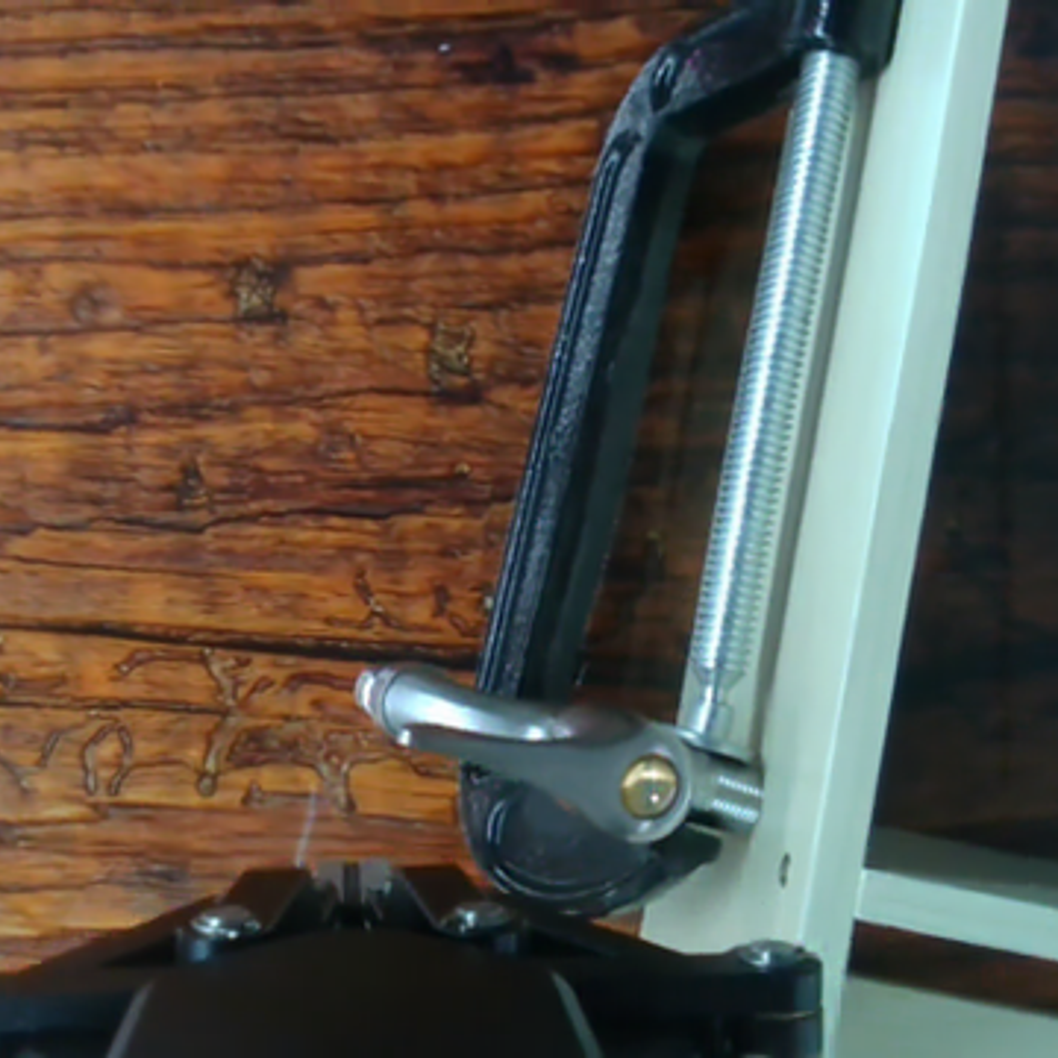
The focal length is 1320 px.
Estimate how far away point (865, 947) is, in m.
0.468
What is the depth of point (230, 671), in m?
0.481
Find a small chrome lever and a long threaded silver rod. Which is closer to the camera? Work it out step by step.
Small chrome lever: pixel (601, 759), depth ≈ 30.2 cm
Long threaded silver rod: pixel (797, 251), depth ≈ 36.6 cm
Comparison: 30.2 < 36.6
Closer to the camera: small chrome lever
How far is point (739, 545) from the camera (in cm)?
35.8
